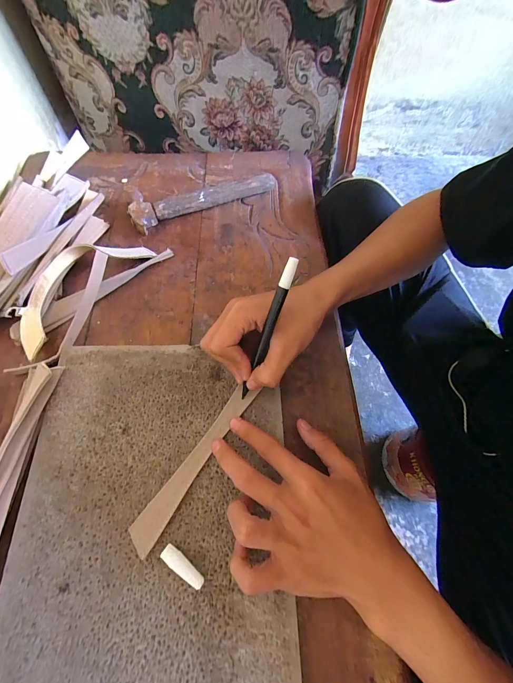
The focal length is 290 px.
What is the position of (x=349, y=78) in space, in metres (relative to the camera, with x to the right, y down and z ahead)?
(0.132, -0.374, 0.419)

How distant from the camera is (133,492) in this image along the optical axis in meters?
0.246

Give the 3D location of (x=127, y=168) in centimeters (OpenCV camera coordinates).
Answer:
(-20.7, -27.8, 47.4)

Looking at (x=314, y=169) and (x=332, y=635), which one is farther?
(x=314, y=169)

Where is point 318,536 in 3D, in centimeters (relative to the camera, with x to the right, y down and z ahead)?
(4.5, 14.0, 21.1)

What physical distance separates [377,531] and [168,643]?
0.165m

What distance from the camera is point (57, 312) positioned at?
1.084ft

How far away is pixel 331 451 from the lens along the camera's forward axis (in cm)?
25.8

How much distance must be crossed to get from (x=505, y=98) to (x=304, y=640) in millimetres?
1671

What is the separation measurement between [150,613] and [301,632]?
112 millimetres

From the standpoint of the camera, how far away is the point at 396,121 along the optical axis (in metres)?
1.143

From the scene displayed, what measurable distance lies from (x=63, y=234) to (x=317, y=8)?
0.424 meters

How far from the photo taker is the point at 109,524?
0.772 ft

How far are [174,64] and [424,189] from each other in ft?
3.602

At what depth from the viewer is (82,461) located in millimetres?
256

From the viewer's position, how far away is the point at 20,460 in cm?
25.0

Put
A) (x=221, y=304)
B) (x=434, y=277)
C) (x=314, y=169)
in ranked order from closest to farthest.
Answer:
(x=221, y=304) < (x=434, y=277) < (x=314, y=169)

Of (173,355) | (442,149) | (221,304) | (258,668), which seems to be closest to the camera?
(258,668)

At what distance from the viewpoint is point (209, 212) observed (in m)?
0.425

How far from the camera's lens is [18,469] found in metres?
0.247

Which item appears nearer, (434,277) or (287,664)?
(287,664)

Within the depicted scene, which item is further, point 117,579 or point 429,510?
point 429,510

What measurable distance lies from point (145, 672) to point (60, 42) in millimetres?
731
